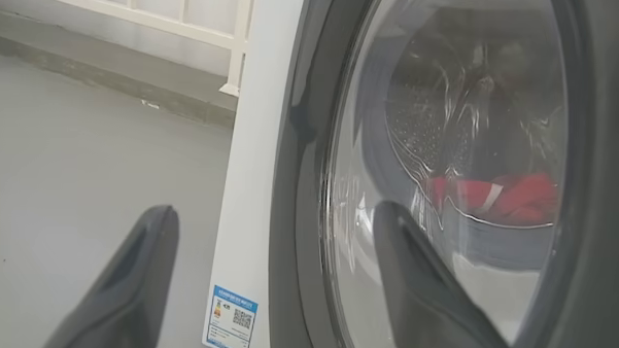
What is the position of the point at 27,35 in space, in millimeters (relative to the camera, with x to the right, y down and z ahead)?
(-942, -460, 1584)

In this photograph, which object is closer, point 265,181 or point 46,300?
point 265,181

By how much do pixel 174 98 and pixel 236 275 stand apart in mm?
930

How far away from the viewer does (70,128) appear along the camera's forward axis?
1.284 metres

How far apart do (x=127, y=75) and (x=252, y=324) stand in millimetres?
1061

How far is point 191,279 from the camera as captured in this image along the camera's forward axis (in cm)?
88.0

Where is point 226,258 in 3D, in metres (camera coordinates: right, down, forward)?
(-0.106, 0.110, 0.649)

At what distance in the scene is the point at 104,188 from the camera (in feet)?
3.522

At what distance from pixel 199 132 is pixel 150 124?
140 millimetres

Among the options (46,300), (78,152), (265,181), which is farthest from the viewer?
(78,152)

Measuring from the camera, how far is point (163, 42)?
1584mm

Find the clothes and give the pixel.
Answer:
(491, 198)

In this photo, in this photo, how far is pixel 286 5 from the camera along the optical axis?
495mm

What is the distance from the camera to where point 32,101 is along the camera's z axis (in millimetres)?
1382

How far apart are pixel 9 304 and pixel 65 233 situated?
19.3 cm

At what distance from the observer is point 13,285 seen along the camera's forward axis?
78.1 cm

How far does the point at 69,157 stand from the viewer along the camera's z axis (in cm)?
115.4

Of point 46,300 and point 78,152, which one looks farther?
point 78,152
